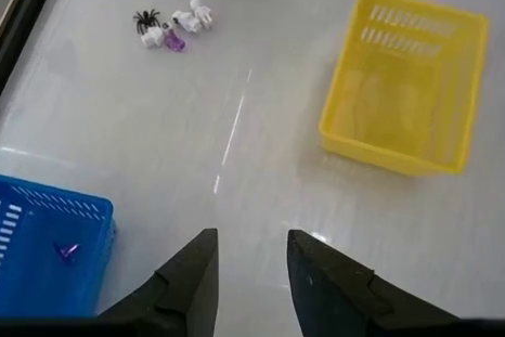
<question>Using the black toy spider as the anchor, say whether the blue basket near (8,275) is right or left of it in the image.
a. right
b. left</question>
<answer>b</answer>
<question>Direction check: does moving the yellow basket near (403,99) to the blue basket near (8,275) mean going left or right in the image?
a. left
b. right</question>
<answer>a</answer>
<question>The blue basket near (8,275) is the goal: which vertical direction on screen gets the yellow basket near (403,99) there?
a. down
b. up</question>
<answer>a</answer>
